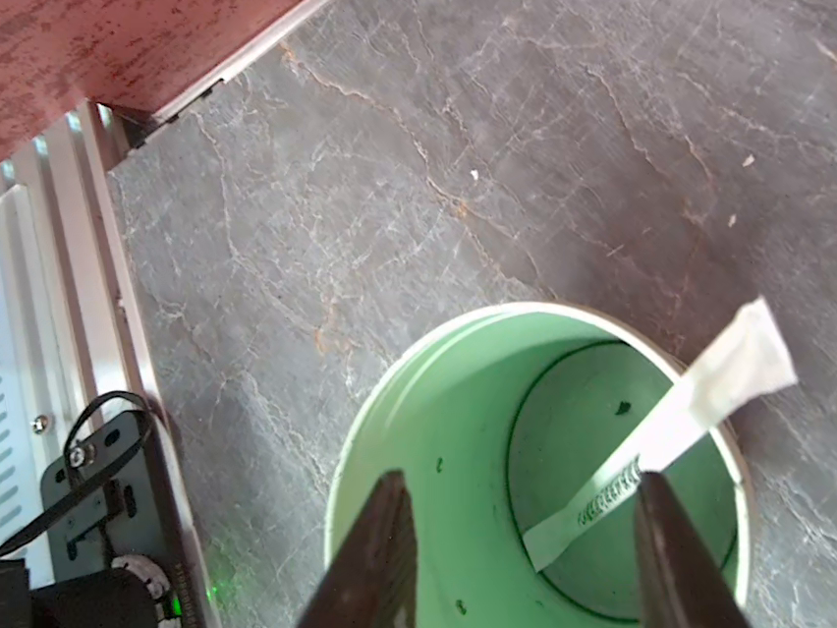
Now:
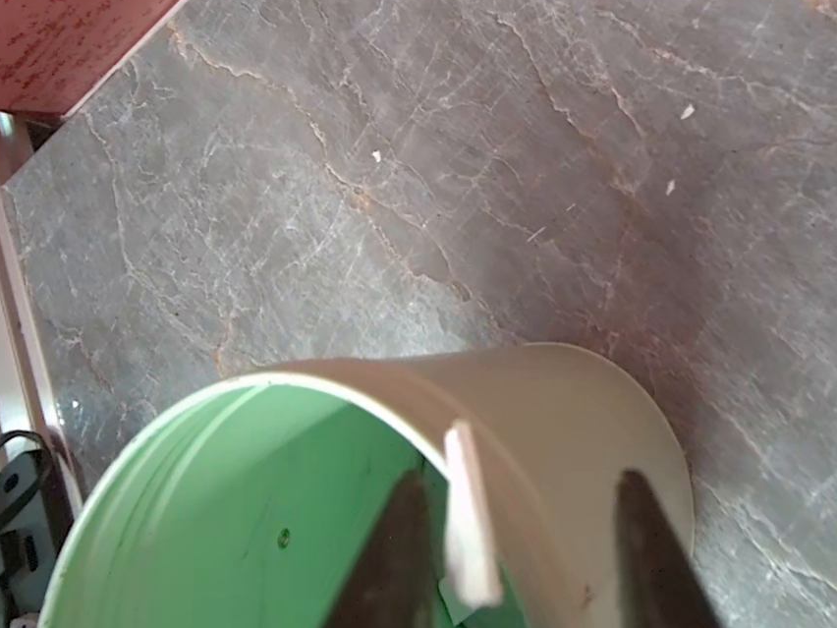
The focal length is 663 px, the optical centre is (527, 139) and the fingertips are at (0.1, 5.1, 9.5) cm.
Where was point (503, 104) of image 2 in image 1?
[590, 141]
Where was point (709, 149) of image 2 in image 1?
[766, 193]
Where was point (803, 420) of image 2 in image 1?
[836, 414]
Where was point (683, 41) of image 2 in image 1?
[746, 104]
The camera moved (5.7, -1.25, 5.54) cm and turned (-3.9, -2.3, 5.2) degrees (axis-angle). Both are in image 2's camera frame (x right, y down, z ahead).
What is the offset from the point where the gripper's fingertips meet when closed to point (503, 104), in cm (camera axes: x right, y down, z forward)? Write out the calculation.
In image 1: (590, 141)
Lens distortion: small
Without the rotation = (590, 141) rotated by (3.9, 2.3, -5.2) degrees = (615, 89)
Parallax in x = 615 - 503 = 112 px
Pixels from centre = 615 - 527 = 88 px
Depth = (focal length × move right - pixels from centre × move ahead) / parallax = (663 × 5.7 - 88 × 5.54) / 112 = (3779.1 - 487.52) / 112 = 3291.58 / 112 = 29.4 cm
Right of the camera ≈ -1.0 cm
Down from the camera ≈ -1.4 cm
Offset = (right, down, depth) - fingertips = (-1.0, -1.4, 29.4) - (0.1, 5.1, 9.5) = (-1.1, -6.5, 19.9) cm
Between the fingers? no
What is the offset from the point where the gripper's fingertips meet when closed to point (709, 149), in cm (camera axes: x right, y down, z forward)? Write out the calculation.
In image 1: (766, 193)
Lens distortion: small
Without the rotation = (766, 193) rotated by (3.9, 2.3, -5.2) degrees = (798, 125)
Parallax in x = 798 - 709 = 89 px
Pixels from centre = 798 - 527 = 271 px
Depth = (focal length × move right - pixels from centre × move ahead) / parallax = (663 × 5.7 - 271 × 5.54) / 89 = (3779.1 - 1501.34) / 89 = 2277.76 / 89 = 25.6 cm
Right of the camera = (x - centre x) × depth / focal length = (709 - 527) × 25.6 / 663 = 7.0 cm
Down from the camera = (y - centre y) × depth / focal length = (149 - 139) × 25.6 / 663 = 0.4 cm
Offset = (right, down, depth) - fingertips = (7.0, 0.4, 25.6) - (0.1, 5.1, 9.5) = (6.9, -4.7, 16.1) cm
Between the fingers? no
